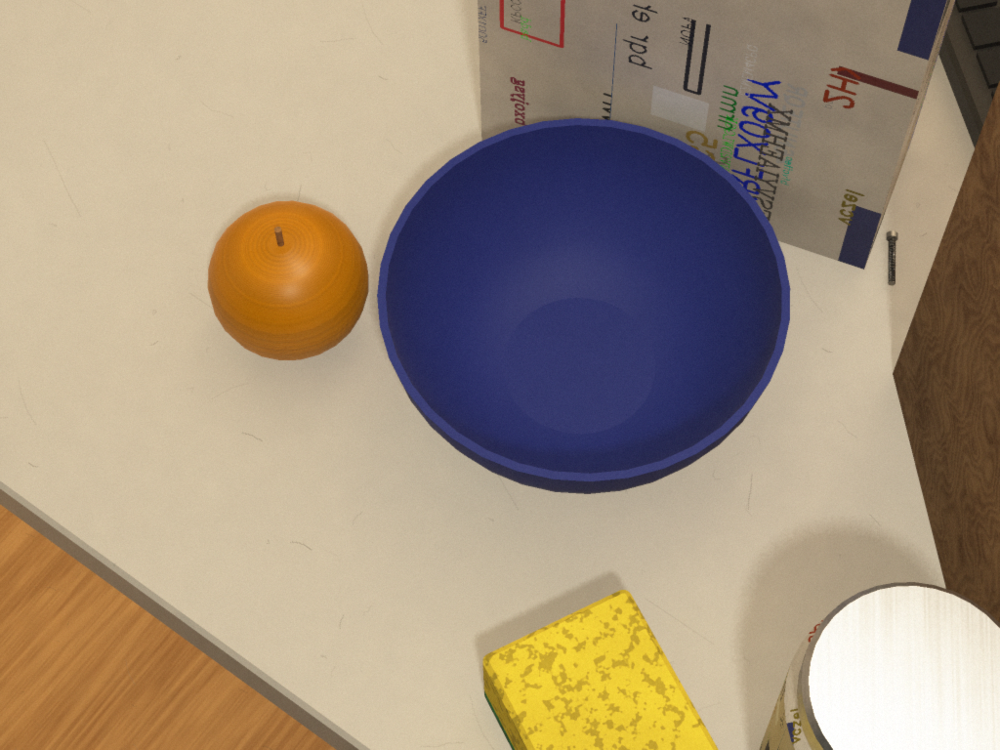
(1) What's the distance to the spot at (x=877, y=95) from the camera position, in cm?
Solution: 69.9
(2) Is distance camera to the bolt at (x=892, y=240) smaller than 100 centimeters?
Solution: yes
(3) Relative to the camera, is the spot at (x=98, y=114) nearer than the spot at (x=788, y=57)?
Solution: no
(4) Camera distance of the bowl at (x=583, y=304), in cm?
Solution: 78.9
(5) how far between the bowl at (x=583, y=304) and the bolt at (x=892, y=240)
In cm, please.
Solution: 12.4
(6) What's the depth of the spot at (x=608, y=607) in this frame, in cm?
Solution: 69.7
